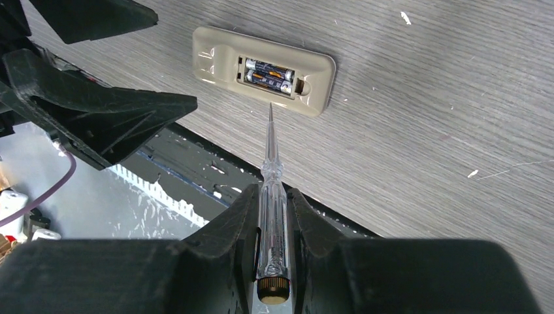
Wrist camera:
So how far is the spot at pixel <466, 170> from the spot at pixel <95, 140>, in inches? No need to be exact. 10 in
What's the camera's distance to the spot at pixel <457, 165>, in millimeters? 214 mm
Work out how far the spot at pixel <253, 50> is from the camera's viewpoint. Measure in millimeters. 229 mm
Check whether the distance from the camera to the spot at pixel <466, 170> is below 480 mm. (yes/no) yes
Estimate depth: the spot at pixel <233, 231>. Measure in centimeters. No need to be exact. 8 cm
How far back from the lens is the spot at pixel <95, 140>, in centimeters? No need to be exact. 18 cm
